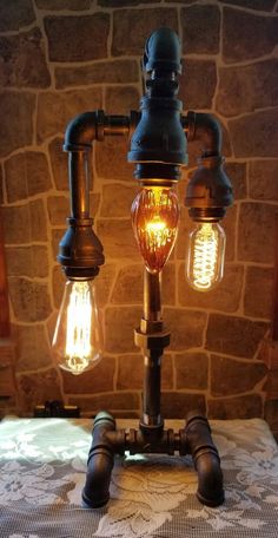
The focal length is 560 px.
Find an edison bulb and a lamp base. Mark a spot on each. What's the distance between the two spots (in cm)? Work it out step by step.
Edison bulb: at (78, 328), depth ~ 66.9 cm
Lamp base: at (152, 444), depth ~ 69.3 cm
Difference across the image ~ 17.0 cm
Depth difference = 69.3 - 66.9 = 2.4 cm
Straight-line distance = sqrt(difference across the image**2 + depth difference**2) = sqrt(17.0**2 + 2.4**2) = 17.2 cm
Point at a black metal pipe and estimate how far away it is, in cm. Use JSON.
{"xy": [99, 463], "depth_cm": 66.0}
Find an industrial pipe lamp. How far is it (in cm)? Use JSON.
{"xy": [156, 248], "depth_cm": 61.8}
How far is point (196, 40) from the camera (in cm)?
77.2
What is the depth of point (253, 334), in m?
0.865
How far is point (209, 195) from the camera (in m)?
0.629
